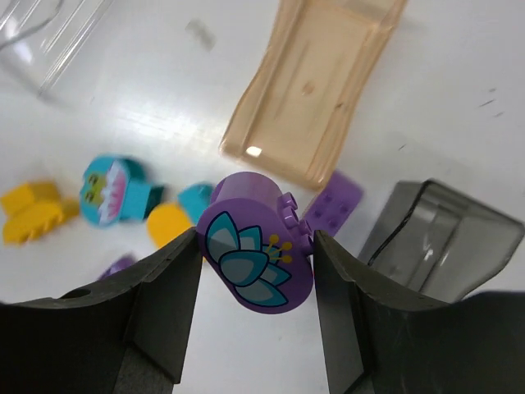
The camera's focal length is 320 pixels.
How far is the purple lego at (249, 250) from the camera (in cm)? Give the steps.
Physical span ≈ 4.2 cm
Edges: (218, 274), (296, 216)
Span in pixels = √((296 − 218)² + (274 − 216)²) = 97 px
Depth = focal length × physical span / span in pixels = 320 × 4.2 / 97 = 13.9 cm
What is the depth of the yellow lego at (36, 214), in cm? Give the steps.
Physical span ≈ 4.6 cm
Edges: (22, 185), (46, 232)
Span in pixels = √((46 − 22)² + (232 − 185)²) = 53 px
Depth = focal length × physical span / span in pixels = 320 × 4.6 / 53 = 27.8 cm
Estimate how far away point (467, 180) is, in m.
0.285
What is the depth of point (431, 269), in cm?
29.3
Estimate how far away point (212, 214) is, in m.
0.129
